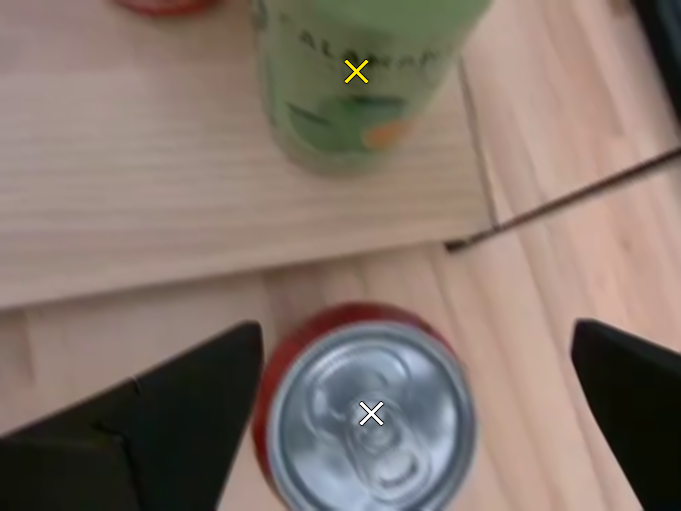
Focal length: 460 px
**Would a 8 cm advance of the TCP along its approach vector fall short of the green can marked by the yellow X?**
no

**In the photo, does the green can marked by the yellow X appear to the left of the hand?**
yes

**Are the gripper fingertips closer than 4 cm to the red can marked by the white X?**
yes

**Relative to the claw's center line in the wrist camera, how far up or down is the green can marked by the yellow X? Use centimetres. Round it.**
up 6 cm

